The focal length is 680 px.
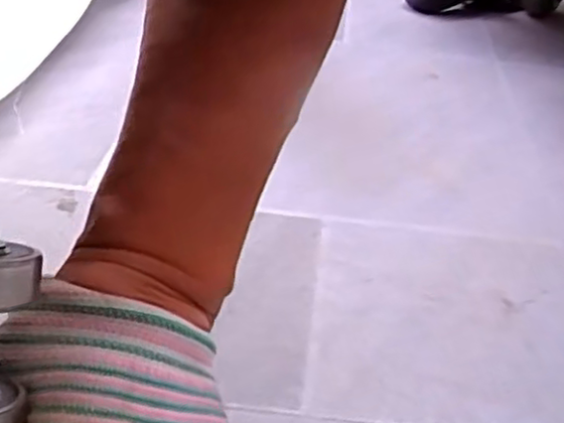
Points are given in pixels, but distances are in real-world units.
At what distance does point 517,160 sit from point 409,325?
267mm

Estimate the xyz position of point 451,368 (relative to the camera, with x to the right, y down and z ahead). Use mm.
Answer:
(108, 100, 427)

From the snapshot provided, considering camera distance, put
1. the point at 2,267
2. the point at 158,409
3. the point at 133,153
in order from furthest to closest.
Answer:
the point at 133,153 → the point at 158,409 → the point at 2,267

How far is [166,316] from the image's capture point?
0.257 meters

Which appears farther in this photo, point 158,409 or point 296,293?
point 296,293

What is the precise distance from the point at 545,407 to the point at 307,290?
172 mm

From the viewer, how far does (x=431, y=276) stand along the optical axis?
49.9 centimetres

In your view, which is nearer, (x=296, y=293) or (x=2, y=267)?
(x=2, y=267)

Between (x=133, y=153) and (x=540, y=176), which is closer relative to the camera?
(x=133, y=153)

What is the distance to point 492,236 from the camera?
545mm

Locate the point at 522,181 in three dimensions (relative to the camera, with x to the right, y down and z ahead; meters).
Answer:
(0.225, -0.028, 0.620)

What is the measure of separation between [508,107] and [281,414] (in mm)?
491

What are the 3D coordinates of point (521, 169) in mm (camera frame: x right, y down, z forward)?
(229, -40, 632)

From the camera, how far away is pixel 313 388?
40.8 centimetres

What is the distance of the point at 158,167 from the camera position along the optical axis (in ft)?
0.874

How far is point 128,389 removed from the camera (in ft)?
0.766

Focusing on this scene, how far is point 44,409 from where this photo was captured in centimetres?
21.9

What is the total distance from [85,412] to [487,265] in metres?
0.365

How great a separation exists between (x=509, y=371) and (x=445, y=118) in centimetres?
35.6

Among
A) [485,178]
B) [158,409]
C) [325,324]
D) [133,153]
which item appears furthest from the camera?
[485,178]

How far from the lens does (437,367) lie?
0.428 metres

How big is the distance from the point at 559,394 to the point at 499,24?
70.0 centimetres

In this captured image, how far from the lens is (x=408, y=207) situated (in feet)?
1.891
